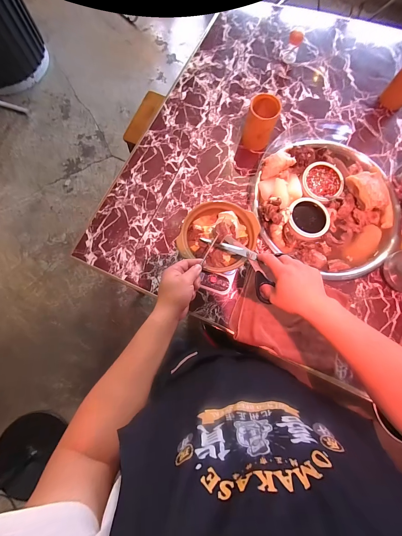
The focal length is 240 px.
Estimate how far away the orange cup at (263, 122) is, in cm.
69.3
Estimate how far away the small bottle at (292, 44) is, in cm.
79.5
